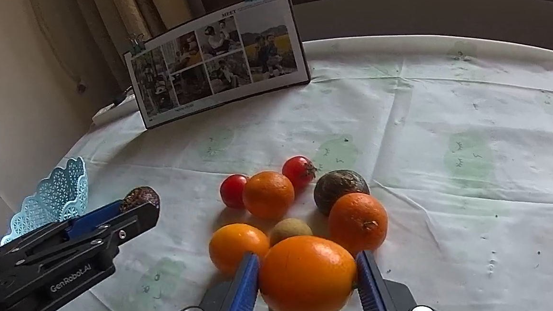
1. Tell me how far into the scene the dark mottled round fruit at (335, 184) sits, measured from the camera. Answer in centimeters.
Approximately 21.0 cm.
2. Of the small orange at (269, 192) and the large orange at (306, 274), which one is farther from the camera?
It would be the small orange.
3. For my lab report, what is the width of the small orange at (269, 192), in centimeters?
4.0 cm wide.
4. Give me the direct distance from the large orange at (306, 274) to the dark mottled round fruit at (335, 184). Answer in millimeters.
Best guess: 112 mm.
